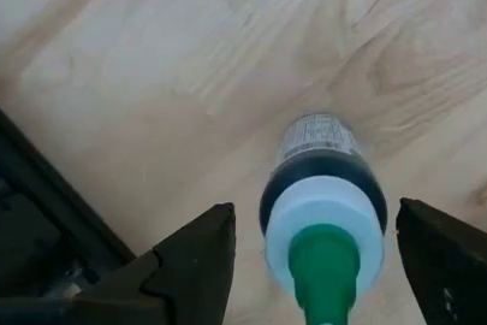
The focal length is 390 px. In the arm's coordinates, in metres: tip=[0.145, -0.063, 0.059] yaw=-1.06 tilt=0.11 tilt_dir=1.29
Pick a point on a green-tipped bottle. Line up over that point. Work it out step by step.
Green-tipped bottle: at (324, 222)
Spot straight below the gripper: (313, 210)
Gap right in the image ≈ 0.002 m
Gap up in the image ≈ 0.006 m, after correcting for the viewing angle (in raw pixels, the point is below the landing spot)
Image right, in the arm's axes = (cos(yaw), sin(yaw)) = (cos(-1.06), sin(-1.06)) = (0.489, -0.872)
Image up, in the arm's axes = (-sin(yaw), cos(yaw)) = (0.872, 0.489)
Move = gap right × image right + gap up × image up = 0.002 × (0.489, -0.872) + 0.006 × (0.872, 0.489) = (0.006, 0.001) m
New position = tip + move = (0.145, -0.063) + (0.006, 0.001) = (0.151, -0.062) m
Distance to move = √(0.006² + 0.001²) = 0.006 m
Lined up before moving (within 0.02 m)? 0.006 < 0.02, so yes
